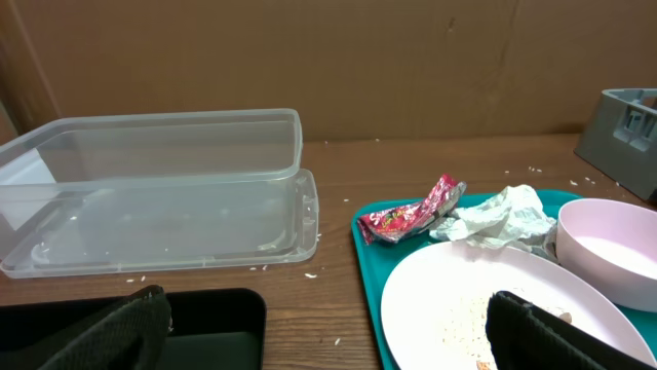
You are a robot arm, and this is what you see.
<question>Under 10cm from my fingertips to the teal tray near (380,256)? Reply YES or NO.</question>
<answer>NO.</answer>
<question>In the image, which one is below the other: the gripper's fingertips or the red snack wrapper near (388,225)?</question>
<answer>The gripper's fingertips.</answer>
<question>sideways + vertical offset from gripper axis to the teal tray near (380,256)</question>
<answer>Right by 5.3cm and down by 14.6cm.</answer>
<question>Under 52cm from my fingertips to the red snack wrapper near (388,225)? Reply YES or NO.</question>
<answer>YES.</answer>
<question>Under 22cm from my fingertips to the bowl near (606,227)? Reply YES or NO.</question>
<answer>NO.</answer>
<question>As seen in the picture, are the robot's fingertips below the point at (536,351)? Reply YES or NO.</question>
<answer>NO.</answer>
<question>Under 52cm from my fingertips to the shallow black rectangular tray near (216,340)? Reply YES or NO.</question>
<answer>YES.</answer>
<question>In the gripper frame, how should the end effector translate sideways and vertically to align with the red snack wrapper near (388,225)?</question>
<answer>Right by 6.5cm and down by 12.7cm.</answer>
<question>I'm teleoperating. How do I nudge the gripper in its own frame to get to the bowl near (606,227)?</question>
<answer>Right by 29.0cm, down by 11.9cm and forward by 22.1cm.</answer>
